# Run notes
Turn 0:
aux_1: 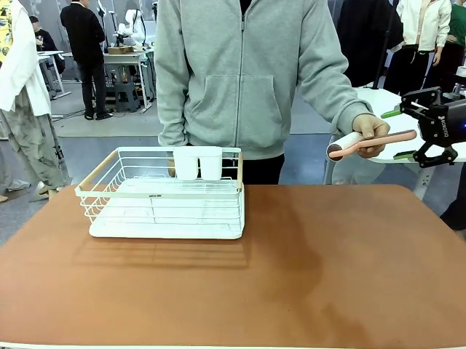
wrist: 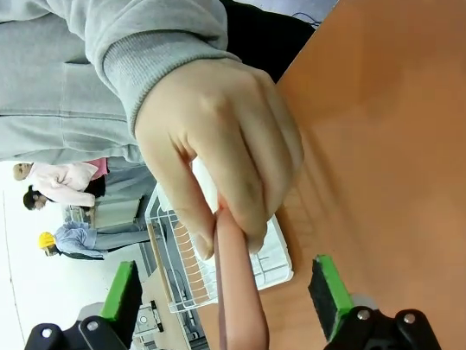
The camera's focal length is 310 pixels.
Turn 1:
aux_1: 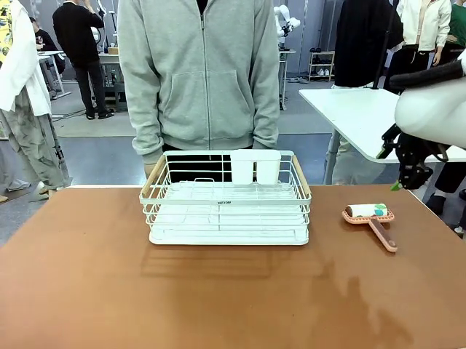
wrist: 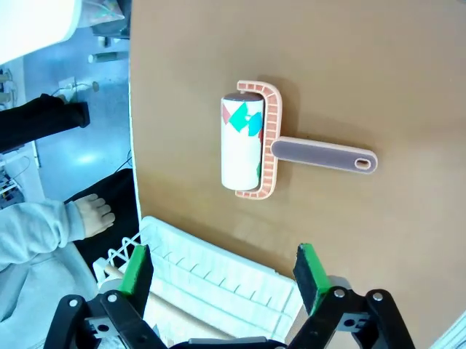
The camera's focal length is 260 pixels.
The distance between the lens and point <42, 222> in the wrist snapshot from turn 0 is 4.89 m.
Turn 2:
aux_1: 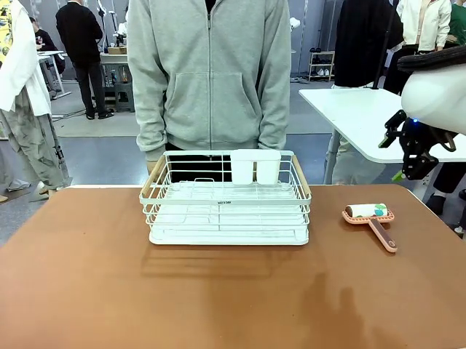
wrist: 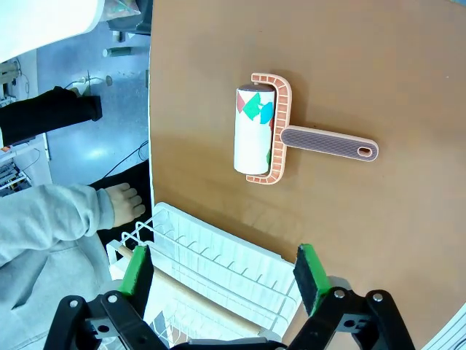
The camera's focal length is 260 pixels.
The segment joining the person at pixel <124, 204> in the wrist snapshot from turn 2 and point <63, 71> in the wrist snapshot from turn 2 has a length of 1.66 m.
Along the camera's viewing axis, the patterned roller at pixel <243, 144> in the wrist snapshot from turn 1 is 0.28 m out.
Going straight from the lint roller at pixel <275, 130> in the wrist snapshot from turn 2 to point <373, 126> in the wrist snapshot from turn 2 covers 0.12 m.
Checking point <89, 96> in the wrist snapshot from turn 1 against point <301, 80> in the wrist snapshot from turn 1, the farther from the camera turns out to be point <89, 96> in the wrist snapshot from turn 1.
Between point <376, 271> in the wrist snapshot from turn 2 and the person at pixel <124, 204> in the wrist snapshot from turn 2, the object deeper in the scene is the person at pixel <124, 204> in the wrist snapshot from turn 2.
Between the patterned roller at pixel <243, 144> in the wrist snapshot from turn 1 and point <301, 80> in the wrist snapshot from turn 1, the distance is 0.09 m.
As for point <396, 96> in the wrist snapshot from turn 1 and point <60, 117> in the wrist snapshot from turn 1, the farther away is point <60, 117> in the wrist snapshot from turn 1.
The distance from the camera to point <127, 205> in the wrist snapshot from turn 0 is 5.02 m.
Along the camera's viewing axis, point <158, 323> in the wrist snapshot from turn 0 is 2.19 m out.
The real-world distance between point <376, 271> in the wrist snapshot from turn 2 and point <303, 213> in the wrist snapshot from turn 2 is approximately 0.15 m.
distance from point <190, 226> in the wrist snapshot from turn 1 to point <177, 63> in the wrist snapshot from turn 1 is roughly 0.26 m
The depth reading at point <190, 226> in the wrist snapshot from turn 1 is 0.44 m.
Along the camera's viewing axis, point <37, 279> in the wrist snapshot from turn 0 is 4.44 m out.
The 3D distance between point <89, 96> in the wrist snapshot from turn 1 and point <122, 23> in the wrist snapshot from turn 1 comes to 0.72 m.
